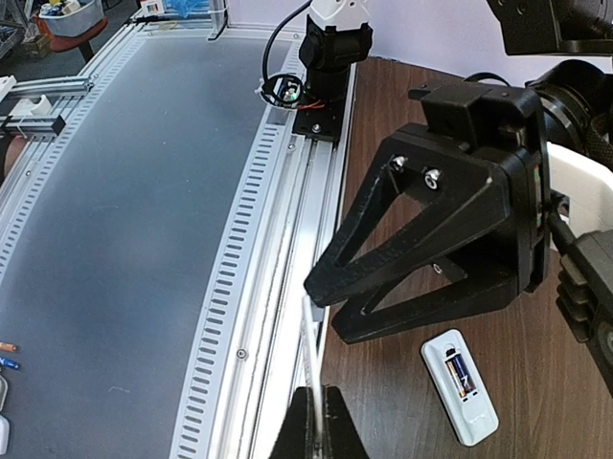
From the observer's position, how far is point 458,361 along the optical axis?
0.300 meters

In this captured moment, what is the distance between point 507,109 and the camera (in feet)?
0.302

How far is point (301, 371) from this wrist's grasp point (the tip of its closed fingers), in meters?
0.238

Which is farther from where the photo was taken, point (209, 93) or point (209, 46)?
point (209, 46)

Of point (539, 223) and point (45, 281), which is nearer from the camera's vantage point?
point (539, 223)

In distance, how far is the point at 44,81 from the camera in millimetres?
482

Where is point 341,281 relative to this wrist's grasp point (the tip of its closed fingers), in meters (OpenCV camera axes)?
(0.009, -0.035, 0.025)

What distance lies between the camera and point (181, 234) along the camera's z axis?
0.373 m

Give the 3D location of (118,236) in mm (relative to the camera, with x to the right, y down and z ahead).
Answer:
(-247, 12, 366)

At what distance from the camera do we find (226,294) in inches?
13.55

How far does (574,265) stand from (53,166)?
620 mm

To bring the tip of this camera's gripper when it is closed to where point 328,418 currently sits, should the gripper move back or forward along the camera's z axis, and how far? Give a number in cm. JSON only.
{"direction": "back", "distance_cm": 2.0}

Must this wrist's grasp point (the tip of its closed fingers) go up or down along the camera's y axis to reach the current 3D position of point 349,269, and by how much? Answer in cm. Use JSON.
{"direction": "up", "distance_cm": 3.9}

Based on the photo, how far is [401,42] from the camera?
55.2 centimetres

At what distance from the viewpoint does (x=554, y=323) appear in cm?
33.9

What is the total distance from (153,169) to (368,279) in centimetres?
39.9

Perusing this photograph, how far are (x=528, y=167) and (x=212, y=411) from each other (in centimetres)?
33.4

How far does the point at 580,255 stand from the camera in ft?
0.238

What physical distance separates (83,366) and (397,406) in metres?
0.355

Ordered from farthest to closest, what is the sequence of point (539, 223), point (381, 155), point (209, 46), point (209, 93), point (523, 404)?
point (209, 46) > point (209, 93) > point (523, 404) > point (381, 155) > point (539, 223)

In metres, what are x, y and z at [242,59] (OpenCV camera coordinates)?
(-0.125, -0.307, 0.532)

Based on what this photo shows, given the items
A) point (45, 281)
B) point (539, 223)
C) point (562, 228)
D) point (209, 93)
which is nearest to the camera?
point (562, 228)

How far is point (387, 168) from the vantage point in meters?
0.135

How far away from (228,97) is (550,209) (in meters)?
0.487

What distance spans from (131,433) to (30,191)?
1.339 feet

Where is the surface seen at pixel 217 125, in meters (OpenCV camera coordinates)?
(-0.138, -0.152, 0.454)
